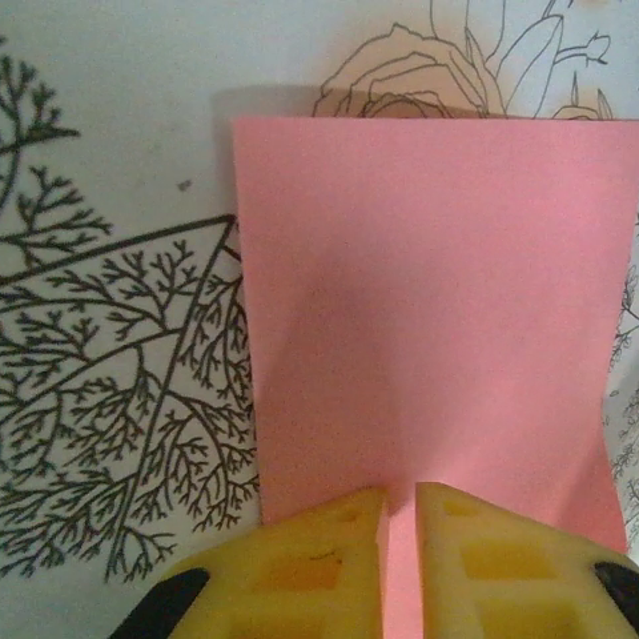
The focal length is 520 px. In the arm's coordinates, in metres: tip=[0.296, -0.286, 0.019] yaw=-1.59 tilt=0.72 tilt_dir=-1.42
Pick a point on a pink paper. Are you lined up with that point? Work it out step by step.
Pink paper: pixel (435, 262)
Going straight down, the gripper lands at: (392, 503)
Offset right in the picture ≈ 0.009 m
Offset up in the picture ≈ 0.044 m
Picture right, in the arm's axes = (cos(yaw), sin(yaw)) = (cos(-1.59), sin(-1.59)) = (-0.019, -1.000)
Picture up, in the arm's axes = (-sin(yaw), cos(yaw)) = (1.000, -0.019)
Move = offset right · picture right + offset up · picture up = 0.009 · (-0.019, -1.000) + 0.044 · (1.000, -0.019) = (0.044, -0.010) m
Target = tip + move = (0.296, -0.286) + (0.044, -0.010) = (0.340, -0.296) m
Distance to move = √(0.044² + (-0.010)²) = 0.045 m
Lined up (within 0.02 m)? 0.045 ≥ 0.02, so no
